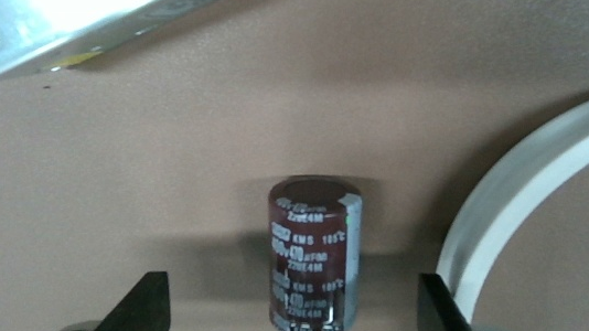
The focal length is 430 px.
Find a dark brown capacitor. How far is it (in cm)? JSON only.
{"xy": [313, 258], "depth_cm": 12.9}
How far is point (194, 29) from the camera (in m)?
0.140
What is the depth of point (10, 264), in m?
0.167
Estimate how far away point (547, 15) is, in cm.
13.3
